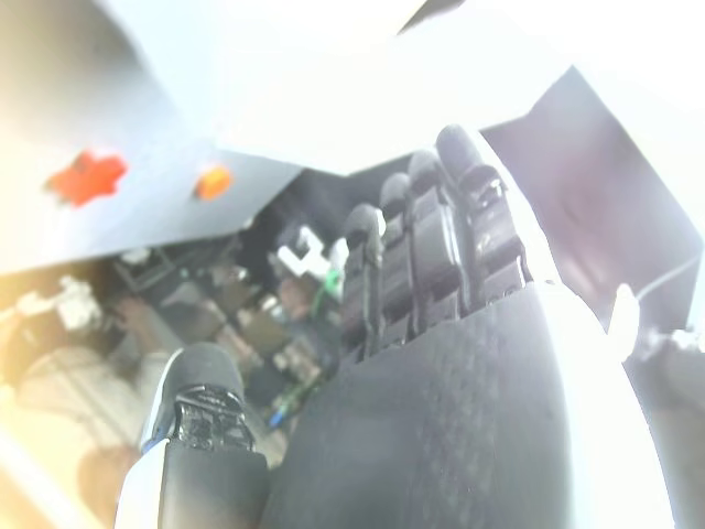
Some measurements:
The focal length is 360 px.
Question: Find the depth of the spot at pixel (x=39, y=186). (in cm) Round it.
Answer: 30 cm

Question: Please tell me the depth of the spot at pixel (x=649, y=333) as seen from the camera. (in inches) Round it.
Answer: 16 in

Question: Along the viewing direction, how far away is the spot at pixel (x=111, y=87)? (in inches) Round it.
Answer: 11 in

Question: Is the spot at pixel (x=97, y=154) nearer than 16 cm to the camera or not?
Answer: No

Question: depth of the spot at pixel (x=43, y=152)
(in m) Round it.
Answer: 0.28 m

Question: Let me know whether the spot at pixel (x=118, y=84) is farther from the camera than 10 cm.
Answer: Yes

